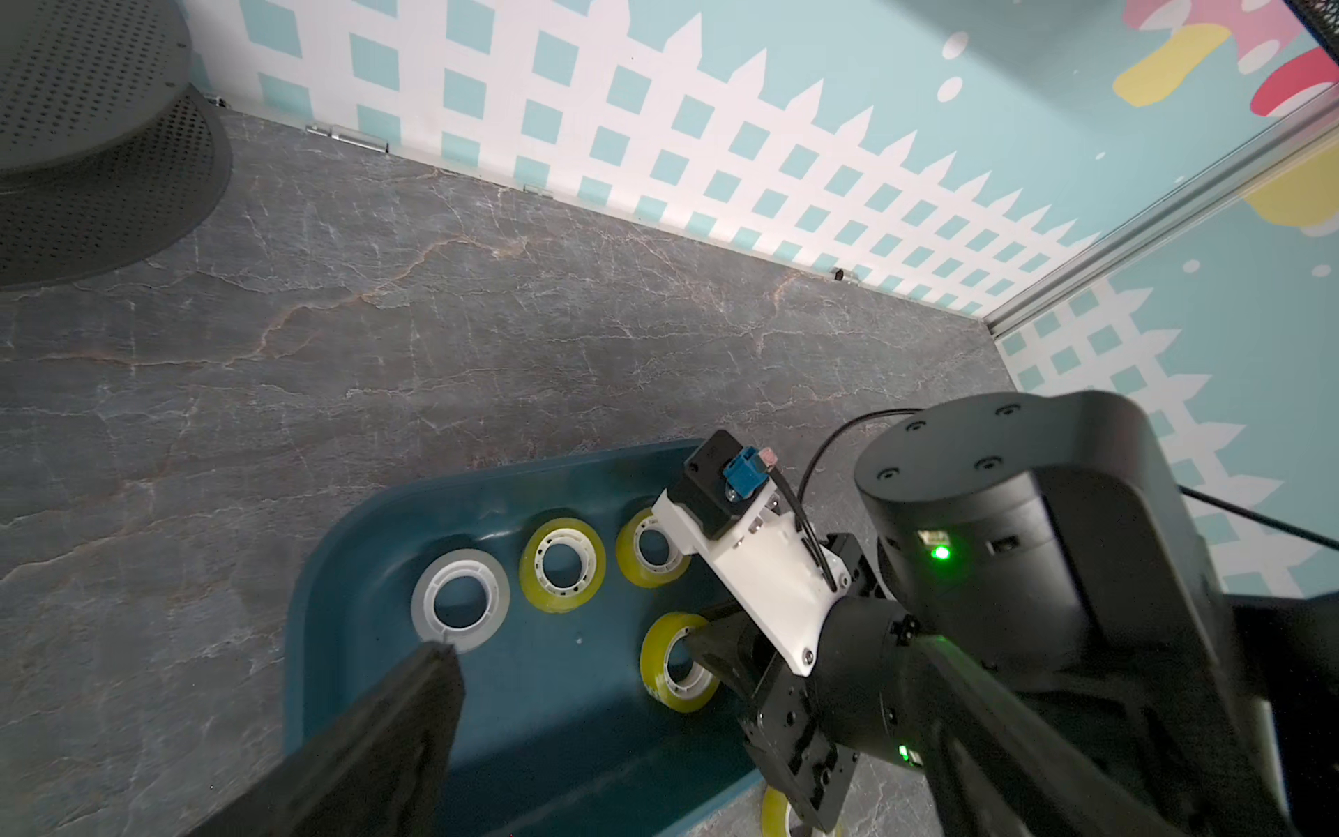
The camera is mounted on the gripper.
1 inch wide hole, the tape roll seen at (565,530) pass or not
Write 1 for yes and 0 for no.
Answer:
0
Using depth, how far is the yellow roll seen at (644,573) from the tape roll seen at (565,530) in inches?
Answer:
2.2 inches
